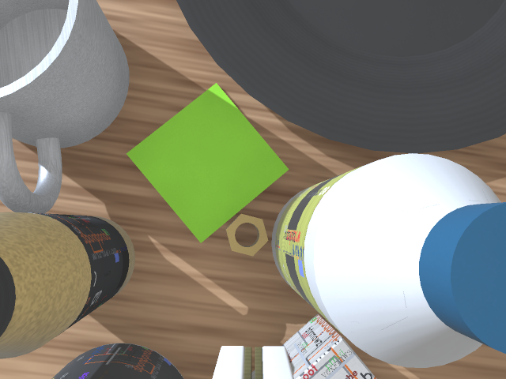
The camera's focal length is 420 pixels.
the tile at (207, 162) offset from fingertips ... left by 25 mm / up by 31 mm / forward by 119 mm
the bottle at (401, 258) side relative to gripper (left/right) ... right
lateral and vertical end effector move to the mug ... left by 73 mm / up by 72 mm
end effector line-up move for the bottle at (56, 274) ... left by 57 mm / up by 23 mm
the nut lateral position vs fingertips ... right by 3 mm
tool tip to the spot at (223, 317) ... 105 mm
